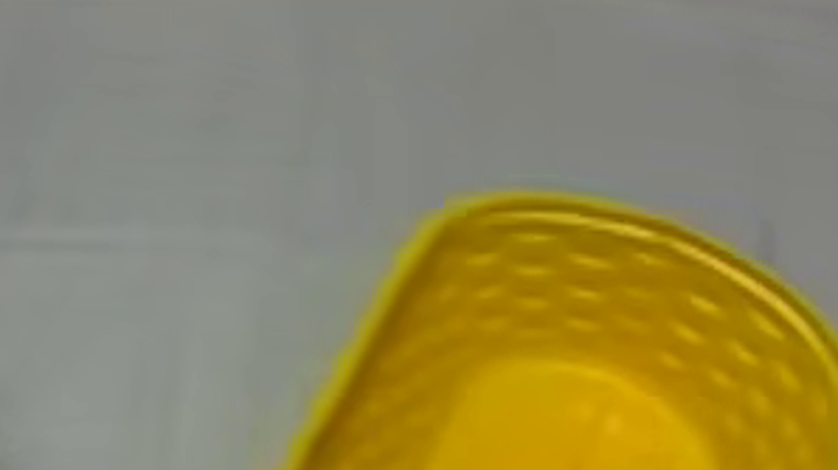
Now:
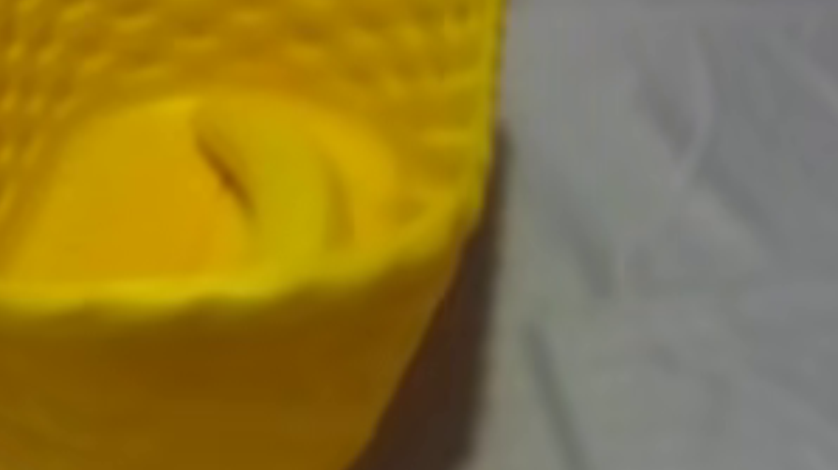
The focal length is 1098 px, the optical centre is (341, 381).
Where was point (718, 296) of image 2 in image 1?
out of view
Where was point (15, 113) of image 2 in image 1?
[422, 385]
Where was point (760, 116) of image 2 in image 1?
out of view
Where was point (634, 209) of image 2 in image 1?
out of view
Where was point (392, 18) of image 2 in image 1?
[747, 379]
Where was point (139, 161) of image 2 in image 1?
[515, 421]
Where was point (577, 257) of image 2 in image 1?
out of view
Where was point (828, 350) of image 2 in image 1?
out of view
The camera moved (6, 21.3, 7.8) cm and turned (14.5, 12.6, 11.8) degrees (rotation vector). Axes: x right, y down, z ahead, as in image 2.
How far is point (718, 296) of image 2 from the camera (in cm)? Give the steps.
Same point in image 1: out of view, so can't triangulate
Estimated depth ~ 34.8 cm
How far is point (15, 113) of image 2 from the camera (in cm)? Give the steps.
Same point in image 1: (422, 385)
Lens distortion: too large to triangulate
Estimated depth ~ 36.3 cm
